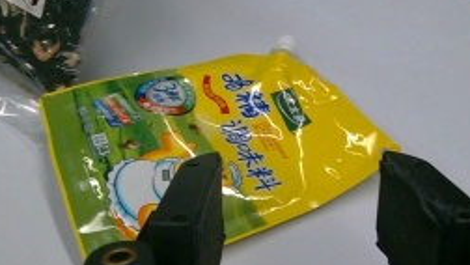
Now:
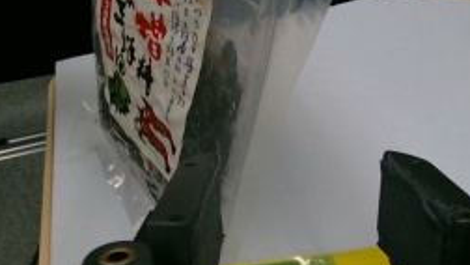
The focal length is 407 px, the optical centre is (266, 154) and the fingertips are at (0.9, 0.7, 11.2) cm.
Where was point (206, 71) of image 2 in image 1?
out of view
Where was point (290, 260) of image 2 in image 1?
[139, 75]
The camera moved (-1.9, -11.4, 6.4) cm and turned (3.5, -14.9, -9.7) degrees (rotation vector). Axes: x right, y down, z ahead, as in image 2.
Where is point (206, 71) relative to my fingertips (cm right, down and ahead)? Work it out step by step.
Same point in image 1: out of view, so can't triangulate
Depth: about 19.0 cm
Right of the camera = (x - centre x) * depth / focal length = (206 - 266) * 19.0 / 407 = -2.8 cm
Down from the camera = (y - centre y) * depth / focal length = (71 - 154) * 19.0 / 407 = -3.9 cm
From the fingertips = (right, down, depth) - fingertips = (-2.8, -3.9, 19.0) - (0.9, 0.7, 11.2) = (-3.7, -4.6, 7.8) cm
Is that point where the fingertips would close? no
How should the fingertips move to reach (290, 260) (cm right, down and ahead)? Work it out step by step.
Same point in image 1: (139, 75)
Lens distortion: small
Without the rotation = (139, 75) rotated by (-3.5, 14.9, 9.7) degrees = (261, 93)
Shift in y = 93 - 260 = -167 px
Pixels from centre = 93 - 154 = -61 px
Depth = (focal length * move down - pixels from centre * move ahead) / shift = (407 * (-11.4) - (-61) * 6.4) / (-167) = (-4639.8 - (-390.4)) / (-167) = -4249.4 / (-167) = 25.4 cm
Right of the camera = (x - centre x) * depth / focal length = (290 - 266) * 25.4 / 407 = 1.5 cm
Down from the camera = (y - centre y) * depth / focal length = (260 - 154) * 25.4 / 407 = 6.6 cm
From the fingertips = (right, down, depth) - fingertips = (1.5, 6.6, 25.4) - (0.9, 0.7, 11.2) = (0.6, 5.9, 14.2) cm
Is that point where the fingertips would close? no
